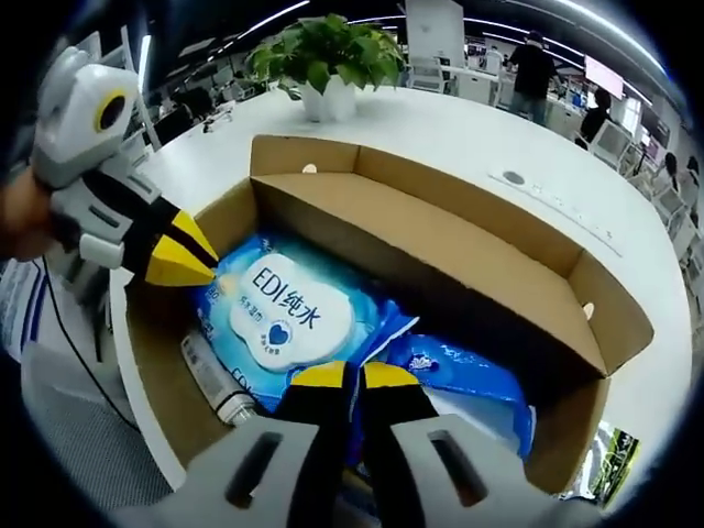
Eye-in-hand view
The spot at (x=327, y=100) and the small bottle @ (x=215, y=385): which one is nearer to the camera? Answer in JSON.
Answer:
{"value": "small bottle @ (x=215, y=385)"}
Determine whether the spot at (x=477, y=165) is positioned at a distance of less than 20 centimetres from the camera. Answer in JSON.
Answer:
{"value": false}
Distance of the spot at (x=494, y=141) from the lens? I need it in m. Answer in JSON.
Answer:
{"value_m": 0.398}
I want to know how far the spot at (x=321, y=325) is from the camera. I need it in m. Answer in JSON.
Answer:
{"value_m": 0.139}
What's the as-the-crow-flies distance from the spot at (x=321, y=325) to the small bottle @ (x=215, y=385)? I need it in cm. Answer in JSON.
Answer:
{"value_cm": 9.6}
